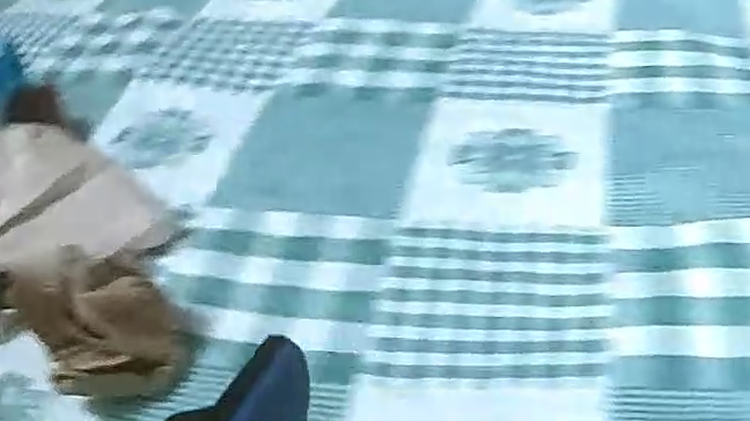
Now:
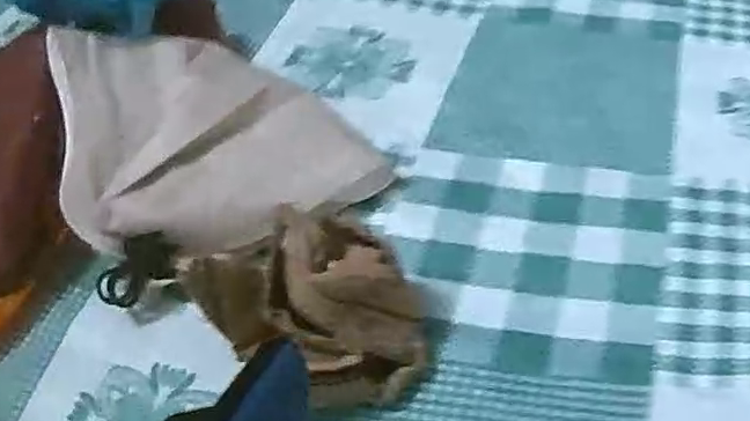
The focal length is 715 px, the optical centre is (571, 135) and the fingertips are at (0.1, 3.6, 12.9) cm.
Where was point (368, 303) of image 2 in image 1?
[132, 317]
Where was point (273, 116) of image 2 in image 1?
[90, 183]
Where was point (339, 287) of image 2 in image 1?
[108, 303]
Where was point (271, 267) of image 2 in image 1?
[60, 289]
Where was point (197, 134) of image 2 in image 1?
[32, 199]
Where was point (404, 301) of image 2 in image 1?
[160, 316]
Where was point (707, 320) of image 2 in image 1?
[409, 335]
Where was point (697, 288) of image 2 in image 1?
[404, 309]
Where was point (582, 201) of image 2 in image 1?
[323, 242]
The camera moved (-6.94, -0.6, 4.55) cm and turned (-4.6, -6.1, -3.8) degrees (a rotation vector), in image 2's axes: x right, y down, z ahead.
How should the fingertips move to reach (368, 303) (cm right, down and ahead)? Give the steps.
Same point in image 1: (132, 317)
Lens distortion: too large to triangulate
Depth: about 15.1 cm
Right of the camera: about -4.5 cm
Down from the camera: about 3.7 cm
Offset = (right, down, depth) - fingertips = (-4.5, 3.7, 15.1) - (0.1, 3.6, 12.9) = (-4.6, 0.1, 2.2) cm
Between the fingers? no
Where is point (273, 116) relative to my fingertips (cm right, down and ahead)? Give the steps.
Same point in image 1: (90, 183)
Lens distortion: too large to triangulate
Depth: about 19.6 cm
Right of the camera: about -8.7 cm
Down from the camera: about -0.6 cm
Offset = (right, down, depth) - fingertips = (-8.7, -0.6, 19.6) - (0.1, 3.6, 12.9) = (-8.8, -4.2, 6.7) cm
Between the fingers? no
